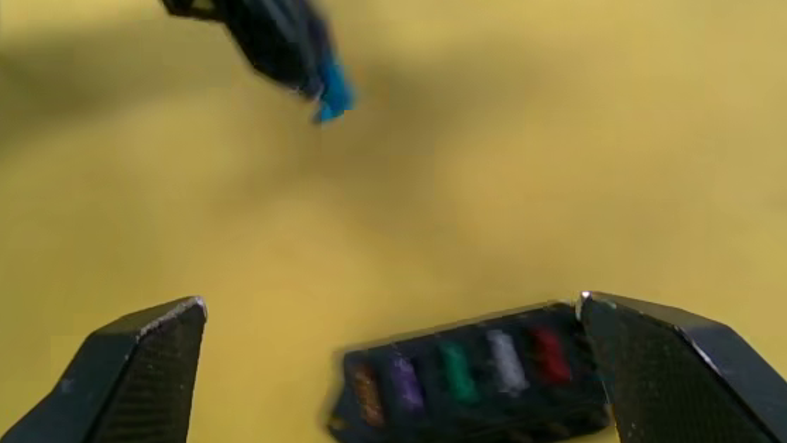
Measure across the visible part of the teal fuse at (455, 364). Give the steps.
Real span ~ 2.0 cm
Opposite edges: (448, 343), (467, 402)
Apparent span = sqrt((467 - 448)**2 + (402 - 343)**2) = 62 px
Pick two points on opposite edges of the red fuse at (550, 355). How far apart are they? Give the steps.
Real span ~ 2.0 cm
Opposite edges: (540, 328), (562, 385)
Apparent span = sqrt((562 - 540)**2 + (385 - 328)**2) = 61 px
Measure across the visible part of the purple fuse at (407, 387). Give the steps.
Real span ~ 1.9 cm
Opposite edges: (397, 355), (416, 411)
Apparent span = sqrt((416 - 397)**2 + (411 - 355)**2) = 59 px
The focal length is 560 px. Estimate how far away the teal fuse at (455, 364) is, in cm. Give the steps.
Depth = focal length * real span / apparent span = 560 * 2.0 / 62 = 18.1 cm
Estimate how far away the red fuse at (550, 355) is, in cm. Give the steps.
Depth = focal length * real span / apparent span = 560 * 2.0 / 61 = 18.4 cm
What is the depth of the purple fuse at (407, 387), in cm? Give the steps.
Depth = focal length * real span / apparent span = 560 * 1.9 / 59 = 18.0 cm
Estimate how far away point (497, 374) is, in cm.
18.6
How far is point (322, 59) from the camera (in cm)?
19.9
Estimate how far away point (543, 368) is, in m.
0.186
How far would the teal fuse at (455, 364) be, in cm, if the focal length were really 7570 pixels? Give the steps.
Depth = focal length * real span / apparent span = 7570 * 2.0 / 62 = 244.2 cm
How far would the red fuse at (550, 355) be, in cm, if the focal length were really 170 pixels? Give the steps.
Depth = focal length * real span / apparent span = 170 * 2.0 / 61 = 5.6 cm
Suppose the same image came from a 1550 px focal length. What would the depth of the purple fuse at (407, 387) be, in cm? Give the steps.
Depth = focal length * real span / apparent span = 1550 * 1.9 / 59 = 49.9 cm
